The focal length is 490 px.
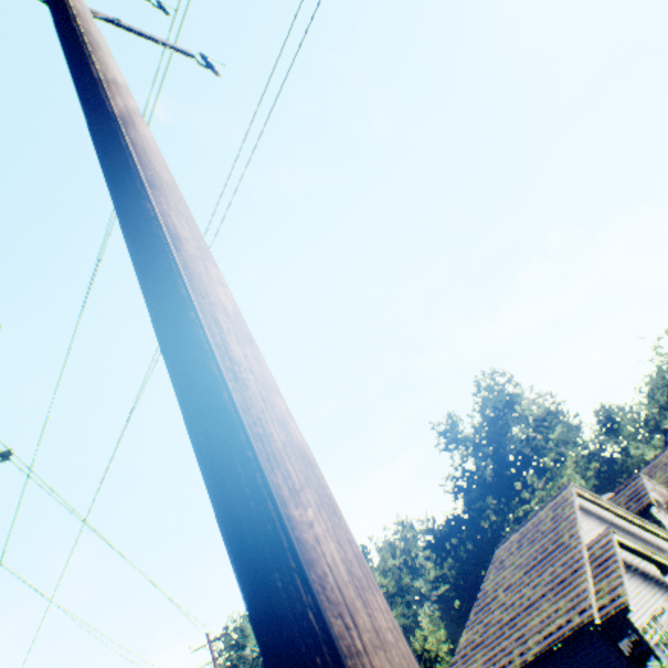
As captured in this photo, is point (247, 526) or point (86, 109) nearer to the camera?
point (247, 526)

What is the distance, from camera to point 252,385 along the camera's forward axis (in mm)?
1035

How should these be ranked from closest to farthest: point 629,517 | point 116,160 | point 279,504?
point 279,504 < point 116,160 < point 629,517

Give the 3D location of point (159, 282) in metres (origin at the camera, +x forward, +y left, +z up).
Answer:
(1.24, 0.44, 0.13)

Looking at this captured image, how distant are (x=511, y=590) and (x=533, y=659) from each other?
3699 mm

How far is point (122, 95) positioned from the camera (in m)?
1.92

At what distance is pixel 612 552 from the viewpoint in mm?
18636

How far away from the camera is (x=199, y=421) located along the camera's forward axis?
1013 mm

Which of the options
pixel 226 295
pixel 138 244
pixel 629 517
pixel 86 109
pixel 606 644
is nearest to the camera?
pixel 226 295

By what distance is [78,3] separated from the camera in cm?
265

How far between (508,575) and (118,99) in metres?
26.6

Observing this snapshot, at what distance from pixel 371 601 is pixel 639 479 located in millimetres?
32534

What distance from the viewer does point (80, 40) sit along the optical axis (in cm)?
227

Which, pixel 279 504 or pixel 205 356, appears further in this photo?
pixel 205 356

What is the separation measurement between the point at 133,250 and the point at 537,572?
2474 centimetres

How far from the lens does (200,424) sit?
1007mm

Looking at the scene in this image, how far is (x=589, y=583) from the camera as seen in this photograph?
1856 cm

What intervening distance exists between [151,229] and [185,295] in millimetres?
297

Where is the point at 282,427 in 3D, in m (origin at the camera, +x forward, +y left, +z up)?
(0.98, 0.10, -0.18)

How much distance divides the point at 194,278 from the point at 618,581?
70.1 ft

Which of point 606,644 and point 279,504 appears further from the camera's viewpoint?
point 606,644

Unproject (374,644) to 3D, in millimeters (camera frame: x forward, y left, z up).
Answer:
(747, -61, -451)

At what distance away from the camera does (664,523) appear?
2594 cm
